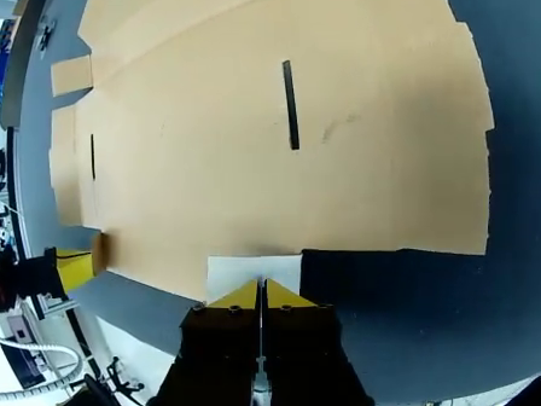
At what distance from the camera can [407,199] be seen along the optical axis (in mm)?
94

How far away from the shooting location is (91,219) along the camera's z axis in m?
0.205

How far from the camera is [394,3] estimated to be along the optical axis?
0.262 feet

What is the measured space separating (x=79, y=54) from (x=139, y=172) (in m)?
0.215

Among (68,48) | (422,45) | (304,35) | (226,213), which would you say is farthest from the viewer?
(68,48)

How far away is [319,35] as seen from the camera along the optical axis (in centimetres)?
9.8

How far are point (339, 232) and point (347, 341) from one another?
0.196 ft

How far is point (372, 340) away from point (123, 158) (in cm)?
20.1

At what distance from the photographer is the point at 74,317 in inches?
91.56

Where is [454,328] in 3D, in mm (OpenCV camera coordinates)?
(90, 62, 89)

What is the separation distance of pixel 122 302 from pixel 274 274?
17.5 cm

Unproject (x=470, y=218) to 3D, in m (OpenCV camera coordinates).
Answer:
(0.085, 0.007, 0.083)

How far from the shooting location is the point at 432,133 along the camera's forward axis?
8.6 centimetres

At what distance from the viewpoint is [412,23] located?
3.12 inches

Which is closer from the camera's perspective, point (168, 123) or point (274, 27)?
point (274, 27)

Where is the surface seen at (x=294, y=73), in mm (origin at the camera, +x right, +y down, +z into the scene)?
(11, -60, 107)

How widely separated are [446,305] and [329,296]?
0.059m

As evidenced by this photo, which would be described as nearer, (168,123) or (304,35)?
(304,35)

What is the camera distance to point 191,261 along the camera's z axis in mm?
149

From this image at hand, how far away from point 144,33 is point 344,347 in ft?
0.815

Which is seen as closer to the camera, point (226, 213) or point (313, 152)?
point (313, 152)

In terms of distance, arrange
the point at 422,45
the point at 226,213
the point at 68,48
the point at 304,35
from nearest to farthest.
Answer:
the point at 422,45
the point at 304,35
the point at 226,213
the point at 68,48

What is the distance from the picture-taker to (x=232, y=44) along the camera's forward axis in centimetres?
11.7
